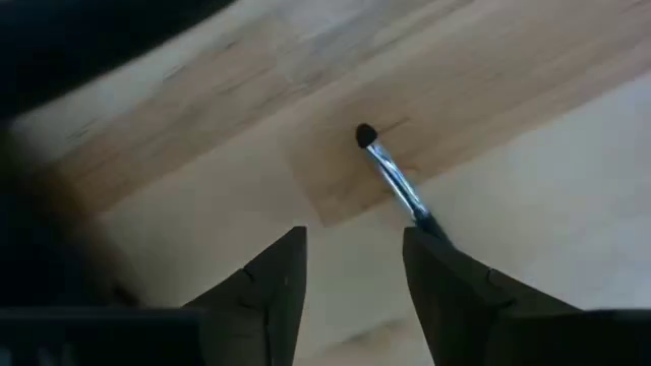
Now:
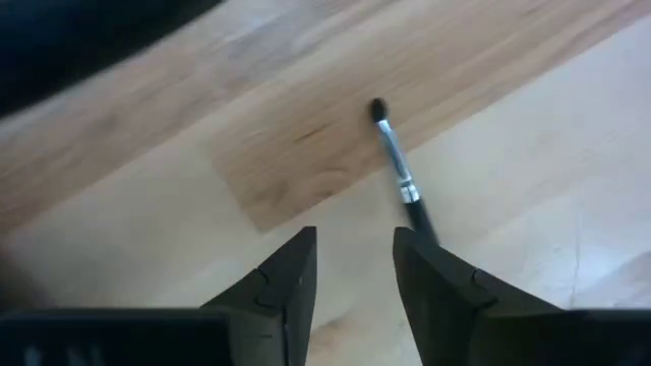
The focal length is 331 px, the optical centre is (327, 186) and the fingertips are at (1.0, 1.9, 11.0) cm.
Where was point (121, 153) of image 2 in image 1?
[201, 142]
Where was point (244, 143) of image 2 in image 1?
[320, 137]
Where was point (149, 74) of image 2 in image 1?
[232, 68]
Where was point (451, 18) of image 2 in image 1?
[529, 20]
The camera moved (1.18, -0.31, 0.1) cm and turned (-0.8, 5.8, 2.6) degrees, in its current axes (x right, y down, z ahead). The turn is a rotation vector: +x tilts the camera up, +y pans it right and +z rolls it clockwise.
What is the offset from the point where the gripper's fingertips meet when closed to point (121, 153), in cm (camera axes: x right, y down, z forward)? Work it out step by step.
In image 1: (201, 142)
Lens distortion: small
Corrected for the turn = (201, 142) rotated by (0.8, -5.8, -2.6) degrees = (159, 142)
Disparity in x = 159 - 121 = 38 px
Pixels from centre = 159 - 327 = -168 px
Depth = (focal length · move right - pixels from centre · move ahead) / disparity = (331 · 1.18 - (-168) · 0.1) / 38 = (390.58 - (-16.8)) / 38 = 407.38 / 38 = 10.7 cm
Right of the camera = (x - centre x) · depth / focal length = (121 - 327) · 10.7 / 331 = -6.7 cm
Down from the camera = (y - centre y) · depth / focal length = (153 - 186) · 10.7 / 331 = -1.1 cm
Offset = (right, down, depth) - fingertips = (-6.7, -1.1, 10.7) - (1.0, 1.9, 11.0) = (-7.7, -3.0, -0.3) cm
Would closing now pinch that exact spot? no
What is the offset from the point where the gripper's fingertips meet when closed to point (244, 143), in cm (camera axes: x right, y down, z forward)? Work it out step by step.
In image 1: (320, 137)
Lens distortion: small
Corrected for the turn = (320, 137) rotated by (0.8, -5.8, -2.6) degrees = (284, 133)
Disparity in x = 284 - 244 = 40 px
Pixels from centre = 284 - 327 = -43 px
Depth = (focal length · move right - pixels from centre · move ahead) / disparity = (331 · 1.18 - (-43) · 0.1) / 40 = (390.58 - (-4.3)) / 40 = 394.88 / 40 = 9.9 cm
Right of the camera = (x - centre x) · depth / focal length = (244 - 327) · 9.9 / 331 = -2.5 cm
Down from the camera = (y - centre y) · depth / focal length = (143 - 186) · 9.9 / 331 = -1.3 cm
Offset = (right, down, depth) - fingertips = (-2.5, -1.3, 9.9) - (1.0, 1.9, 11.0) = (-3.5, -3.2, -1.1) cm
Would closing now pinch that exact spot? no
